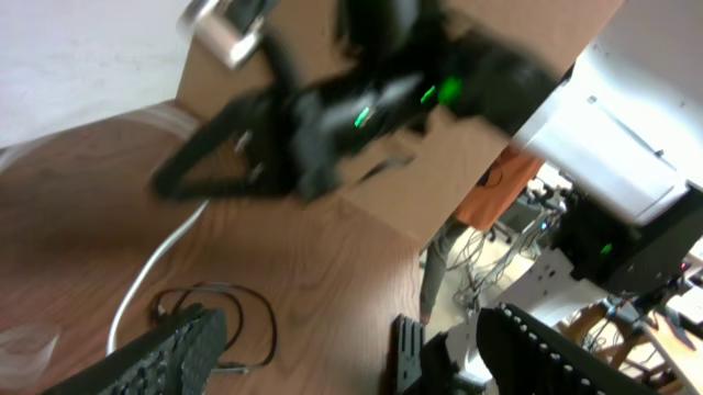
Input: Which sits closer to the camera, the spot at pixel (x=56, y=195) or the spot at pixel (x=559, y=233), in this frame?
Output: the spot at pixel (x=559, y=233)
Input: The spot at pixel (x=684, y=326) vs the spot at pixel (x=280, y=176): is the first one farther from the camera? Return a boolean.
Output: true
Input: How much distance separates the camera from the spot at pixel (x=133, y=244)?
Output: 0.556m
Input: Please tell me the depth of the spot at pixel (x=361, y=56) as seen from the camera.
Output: 0.246m
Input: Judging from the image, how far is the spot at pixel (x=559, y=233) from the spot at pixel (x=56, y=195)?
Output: 0.716m
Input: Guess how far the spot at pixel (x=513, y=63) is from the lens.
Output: 0.238m
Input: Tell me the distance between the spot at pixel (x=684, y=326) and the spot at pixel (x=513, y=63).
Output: 2.032m
